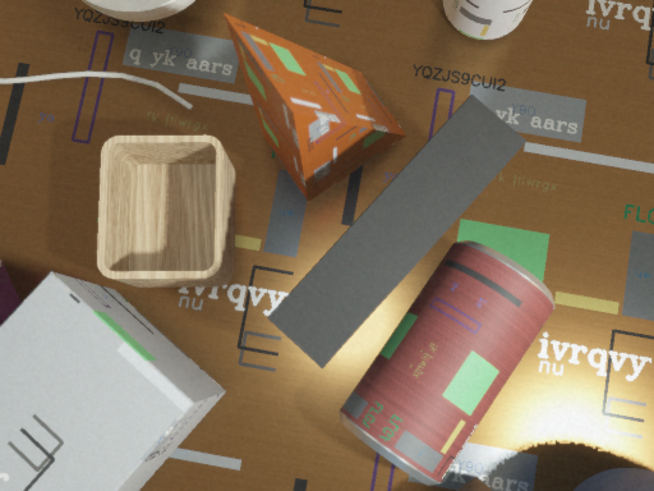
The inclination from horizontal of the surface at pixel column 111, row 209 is 89 degrees.
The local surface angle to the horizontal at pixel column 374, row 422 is 30 degrees.
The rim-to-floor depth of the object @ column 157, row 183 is 4.9 cm.
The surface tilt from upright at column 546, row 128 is 90 degrees.
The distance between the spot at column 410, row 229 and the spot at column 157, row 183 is 18.4 cm.
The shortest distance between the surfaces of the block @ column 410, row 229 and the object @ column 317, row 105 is 2.3 cm.
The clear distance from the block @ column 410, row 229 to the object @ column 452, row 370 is 0.8 cm.
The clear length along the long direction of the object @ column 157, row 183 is 7.2 cm.
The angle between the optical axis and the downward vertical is 8 degrees.
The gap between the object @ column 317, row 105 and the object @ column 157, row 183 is 2.6 cm.
